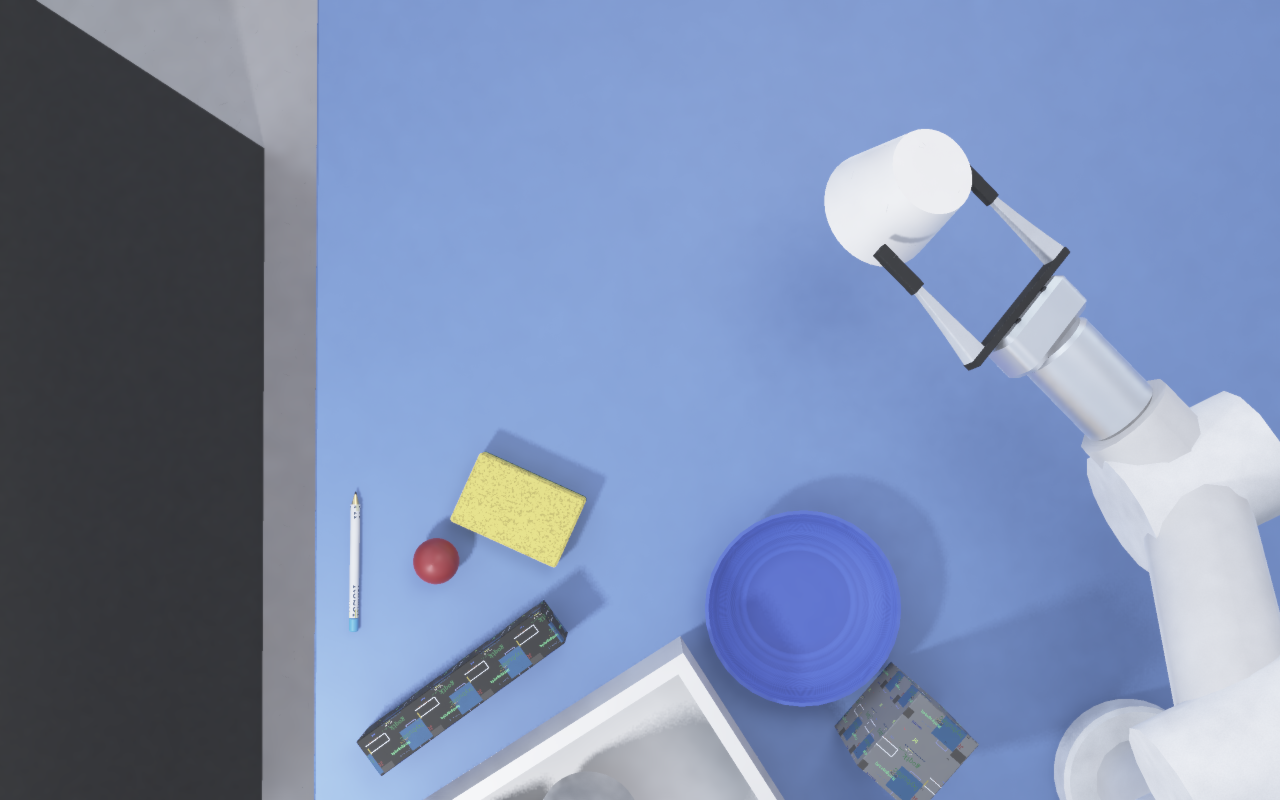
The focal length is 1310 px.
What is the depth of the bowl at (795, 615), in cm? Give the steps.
Physical size ≈ 16.7 cm
Opposite edges: (734, 677), (871, 540)
Size in pixels = √((871 - 734)² + (677 - 540)²) = 194 px
Distance = focal length · physical size / size in pixels = 1310 · 16.7 / 194 = 112.8 cm
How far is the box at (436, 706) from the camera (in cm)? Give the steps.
Physical size ≈ 19.8 cm
Opposite edges: (367, 757), (557, 619)
Size in pixels = √((557 - 367)² + (757 - 619)²) = 235 px
Distance = focal length · physical size / size in pixels = 1310 · 19.8 / 235 = 110.4 cm
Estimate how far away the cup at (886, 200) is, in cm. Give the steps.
Physical size ≈ 10.4 cm
Opposite edges: (842, 245), (949, 137)
Size in pixels = √((949 - 842)² + (245 - 137)²) = 152 px
Distance = focal length · physical size / size in pixels = 1310 · 10.4 / 152 = 89.6 cm
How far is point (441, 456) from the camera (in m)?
1.152
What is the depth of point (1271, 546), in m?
1.153
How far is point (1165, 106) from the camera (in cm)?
115.0
